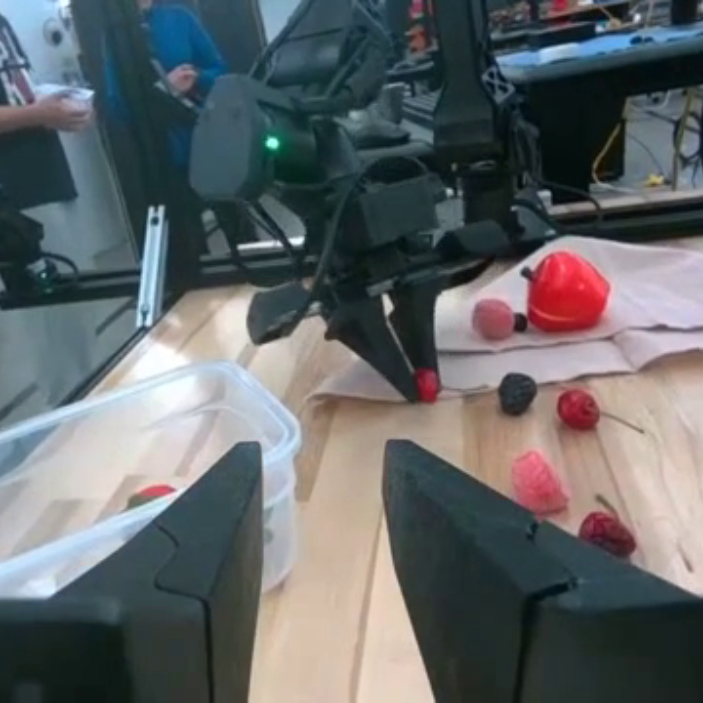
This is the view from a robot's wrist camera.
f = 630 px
Operator check: the black berry at 516,391 left or right of TCP?
right
Say the depth of the black berry at 516,391. In inches, please. Just the number.
16.2
